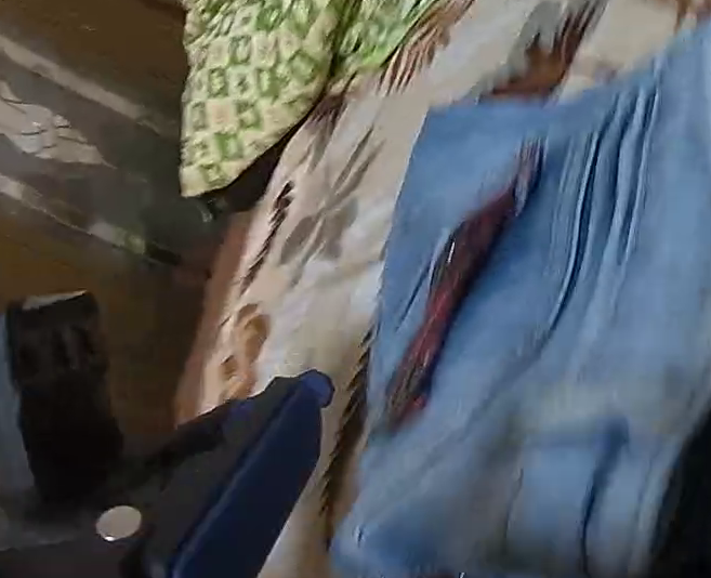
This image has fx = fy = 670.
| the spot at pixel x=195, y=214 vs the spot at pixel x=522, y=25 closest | the spot at pixel x=522, y=25 |
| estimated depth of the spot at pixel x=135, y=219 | 125 centimetres |
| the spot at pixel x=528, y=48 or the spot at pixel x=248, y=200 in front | the spot at pixel x=528, y=48 |
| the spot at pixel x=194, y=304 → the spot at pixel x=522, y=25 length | 101 centimetres |
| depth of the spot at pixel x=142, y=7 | 129 centimetres |
